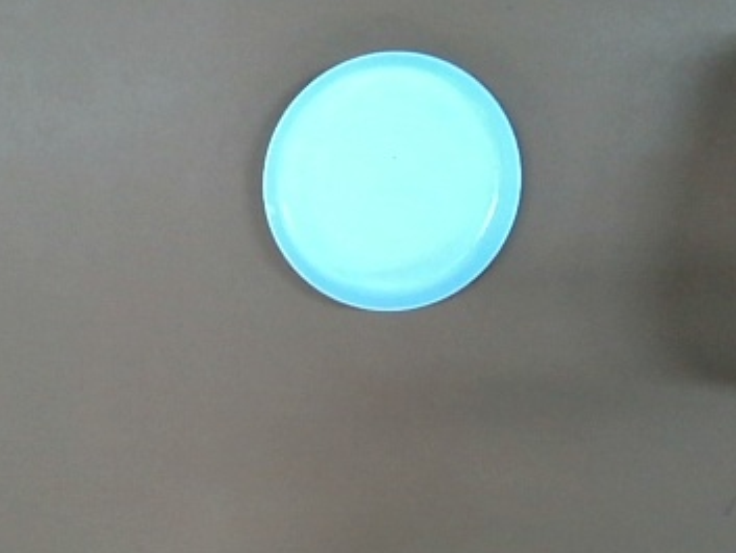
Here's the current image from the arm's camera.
What's the depth to the surface at (559, 232) in centimetres? Use a full sentence.
In camera coordinates, the surface at (559, 232) has a depth of 63.0 centimetres.
Distance of the surface at (405, 161) from the lens in centimetres? Use a full sentence.
The scene depth at the surface at (405, 161) is 60.7 centimetres.
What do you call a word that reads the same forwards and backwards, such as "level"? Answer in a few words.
A palindrome
Find the depth of the surface at (261, 94). Give it in centimetres. Use a full sentence.
As far as I can tell, the surface at (261, 94) is 59.9 centimetres from the camera.
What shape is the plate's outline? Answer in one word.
Round
I want to know how far the blue plate at (393, 182) is from the camera. Give it in centimetres. Use a full sentence.
The distance from the camera to the blue plate at (393, 182) comes out to 60.9 centimetres.
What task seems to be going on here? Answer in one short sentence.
No clear task is under way; a light blue plate is just lying on a plain surface.
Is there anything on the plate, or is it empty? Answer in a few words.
It is empty.
